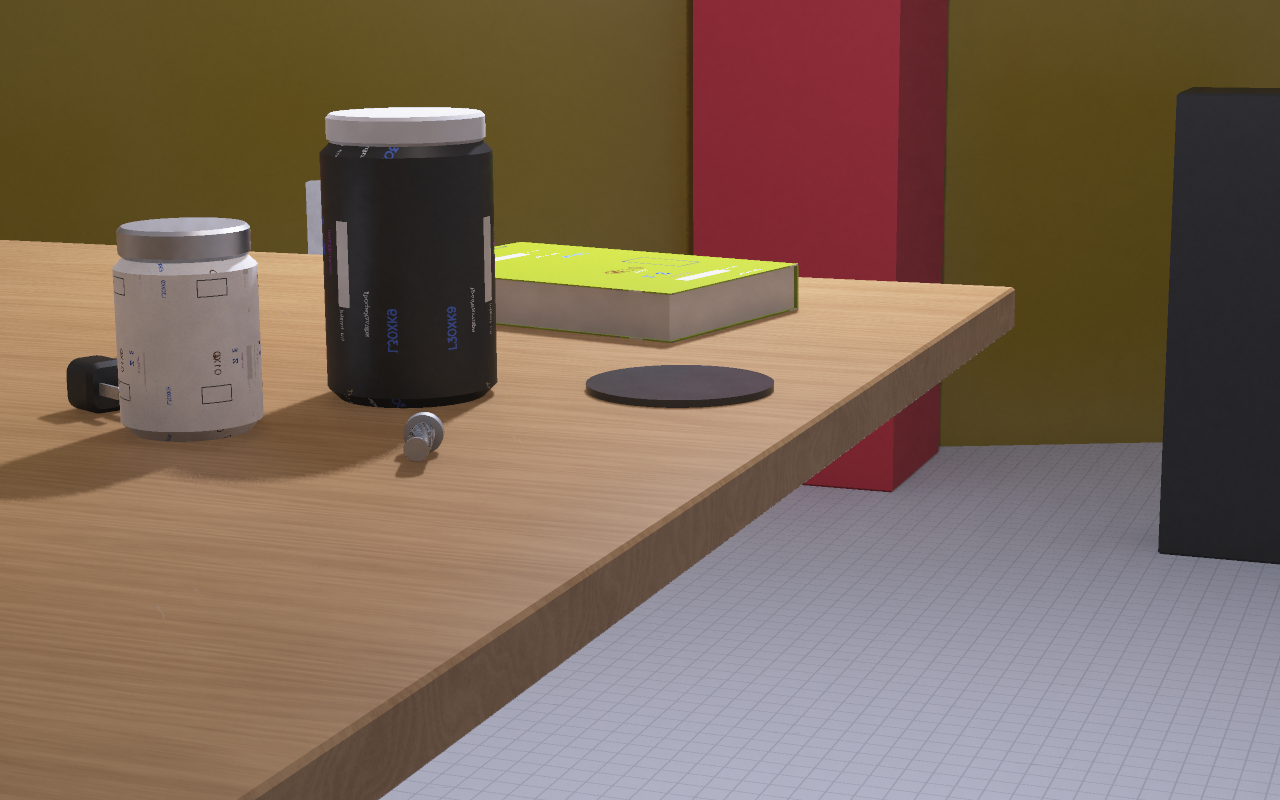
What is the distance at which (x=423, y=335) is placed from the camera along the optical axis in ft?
3.651

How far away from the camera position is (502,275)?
4.552ft

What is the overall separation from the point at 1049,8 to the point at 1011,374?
67.5 cm

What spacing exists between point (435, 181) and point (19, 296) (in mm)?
533

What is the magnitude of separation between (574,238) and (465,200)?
113.22 inches

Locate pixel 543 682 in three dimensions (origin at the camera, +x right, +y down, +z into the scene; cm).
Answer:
(-12.2, 35.8, 276.9)

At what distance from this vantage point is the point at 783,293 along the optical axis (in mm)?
1424

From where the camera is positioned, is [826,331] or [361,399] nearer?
[361,399]

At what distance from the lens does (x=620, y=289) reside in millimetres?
1326

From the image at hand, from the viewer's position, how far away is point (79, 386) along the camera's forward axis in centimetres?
111.4

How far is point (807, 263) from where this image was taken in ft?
12.212

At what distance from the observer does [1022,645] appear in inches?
114.36

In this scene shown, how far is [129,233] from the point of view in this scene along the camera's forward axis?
1035 mm

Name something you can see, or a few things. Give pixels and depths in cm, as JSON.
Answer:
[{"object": "coaster", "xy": [680, 386], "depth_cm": 115.7}, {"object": "book", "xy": [636, 291], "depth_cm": 132.0}]

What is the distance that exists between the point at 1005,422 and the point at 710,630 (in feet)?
4.239

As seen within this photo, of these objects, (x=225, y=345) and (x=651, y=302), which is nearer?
(x=225, y=345)

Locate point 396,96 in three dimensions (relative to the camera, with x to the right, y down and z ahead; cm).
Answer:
(-43.6, -54.4, 391.3)

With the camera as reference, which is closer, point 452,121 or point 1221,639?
point 452,121
